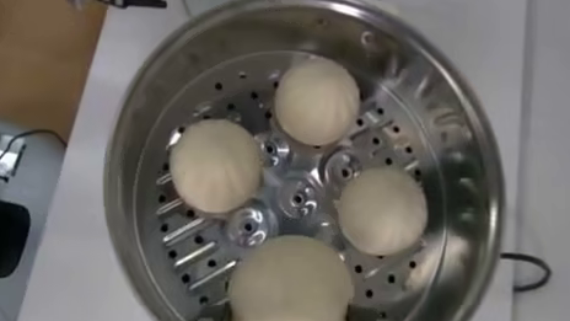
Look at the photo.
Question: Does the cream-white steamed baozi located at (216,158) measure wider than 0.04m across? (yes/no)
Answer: Yes

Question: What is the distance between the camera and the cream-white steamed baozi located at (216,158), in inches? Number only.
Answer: 12.2

